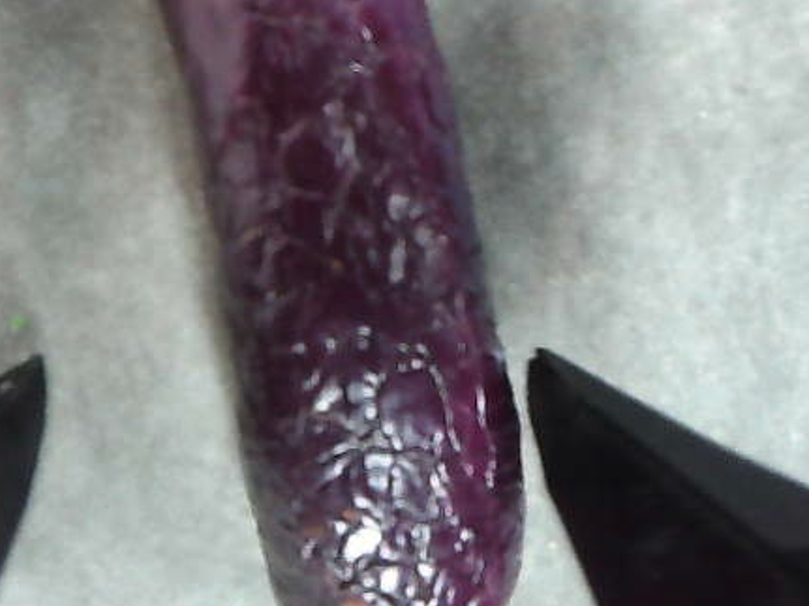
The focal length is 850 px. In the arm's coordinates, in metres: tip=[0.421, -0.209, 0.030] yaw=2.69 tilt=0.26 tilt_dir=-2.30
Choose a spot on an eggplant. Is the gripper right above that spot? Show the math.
Eggplant: at (340, 267)
Going straight down, the gripper lands at: (287, 381)
Offset right in the picture ≈ 0.005 m
Offset up in the picture ≈ 0.022 m
Picture right, in the arm's axes = (cos(yaw), sin(yaw)) = (cos(2.69), sin(2.69)) = (-0.900, 0.436)
Picture up, in the arm's axes = (-sin(yaw), cos(yaw)) = (-0.436, -0.900)
Move = offset right * picture right + offset up * picture up = 0.005 * (-0.900, 0.436) + 0.022 * (-0.436, -0.900) = (-0.014, -0.018) m
Goal = tip + move = (0.421, -0.209) + (-0.014, -0.018) = (0.407, -0.227) m
Length of the move = sqrt((-0.014)^2 + (-0.018)^2) = 0.023 m
Lined up (within 0.02 m)? 0.023 >= 0.02, so no
